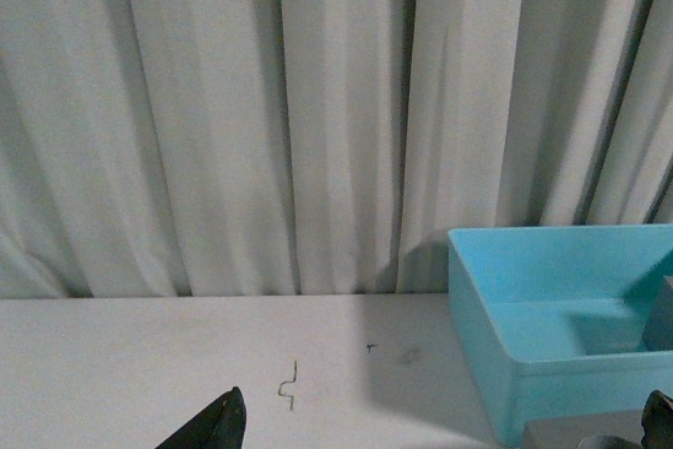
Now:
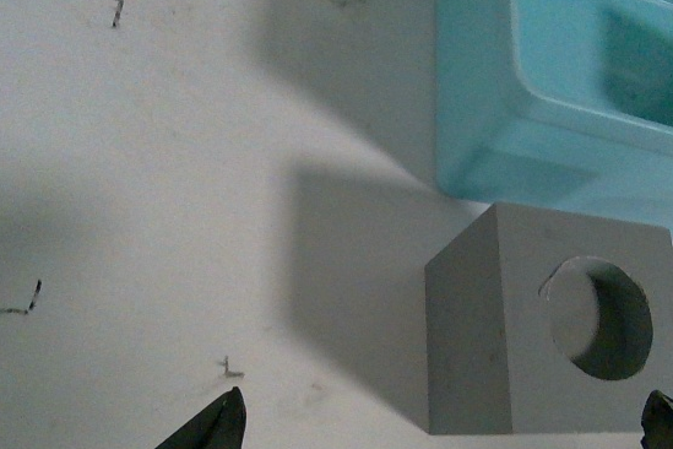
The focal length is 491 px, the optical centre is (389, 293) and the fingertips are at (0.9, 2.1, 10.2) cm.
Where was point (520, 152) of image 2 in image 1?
[533, 397]
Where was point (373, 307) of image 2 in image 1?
out of view
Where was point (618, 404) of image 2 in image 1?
out of view
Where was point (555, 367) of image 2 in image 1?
out of view
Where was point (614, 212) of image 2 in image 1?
[606, 410]
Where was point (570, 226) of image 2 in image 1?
[575, 422]
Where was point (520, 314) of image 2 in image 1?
out of view
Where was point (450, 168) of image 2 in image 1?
[500, 426]
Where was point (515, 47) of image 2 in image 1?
[503, 345]
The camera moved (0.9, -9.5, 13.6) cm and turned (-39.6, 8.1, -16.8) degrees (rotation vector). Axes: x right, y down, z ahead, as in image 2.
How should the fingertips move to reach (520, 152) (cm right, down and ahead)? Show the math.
Same point in image 1: (533, 397)
Lens distortion: small
Without the rotation = (533, 397) rotated by (39.6, -8.1, 16.8) degrees = (482, 74)
Disparity in y = 74 - 152 = -78 px
Pixels from centre = 74 - 293 = -219 px
Depth = (focal length * move down - pixels from centre * move ahead) / disparity = (491 * (-9.5) - (-219) * 13.6) / (-78) = (-4664.5 - (-2978.4)) / (-78) = -1686.1 / (-78) = 21.6 cm
Right of the camera = (x - centre x) * depth / focal length = (520 - 389) * 21.6 / 491 = 5.8 cm
Down from the camera = (y - centre y) * depth / focal length = (152 - 293) * 21.6 / 491 = -6.2 cm
Offset = (right, down, depth) - fingertips = (5.8, -6.2, 21.6) - (0.9, 2.1, 10.2) = (4.9, -8.3, 11.4) cm
Between the fingers? no
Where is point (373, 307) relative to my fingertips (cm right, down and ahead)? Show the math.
Same point in image 1: out of view, so can't triangulate
Depth by eye: about 25.3 cm
Right of the camera = (x - centre x) * depth / focal length = (373 - 389) * 25.3 / 491 = -0.8 cm
Down from the camera = (y - centre y) * depth / focal length = (307 - 293) * 25.3 / 491 = 0.7 cm
Offset = (right, down, depth) - fingertips = (-0.8, 0.7, 25.3) - (0.9, 2.1, 10.2) = (-1.7, -1.4, 15.1) cm
Between the fingers? no
